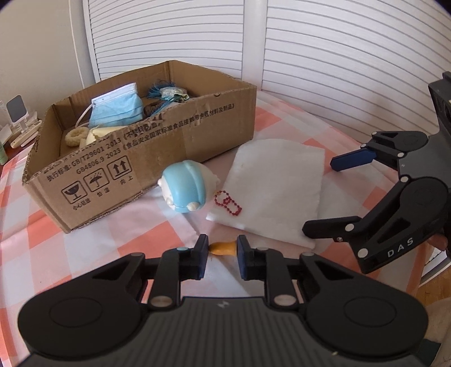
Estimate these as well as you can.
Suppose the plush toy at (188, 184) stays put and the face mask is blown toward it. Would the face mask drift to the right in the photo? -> yes
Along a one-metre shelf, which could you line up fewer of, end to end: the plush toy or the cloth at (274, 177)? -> the cloth
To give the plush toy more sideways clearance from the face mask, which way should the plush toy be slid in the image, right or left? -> right
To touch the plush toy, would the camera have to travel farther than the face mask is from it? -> no
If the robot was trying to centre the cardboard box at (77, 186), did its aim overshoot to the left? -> no
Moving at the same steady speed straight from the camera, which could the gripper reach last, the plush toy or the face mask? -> the face mask
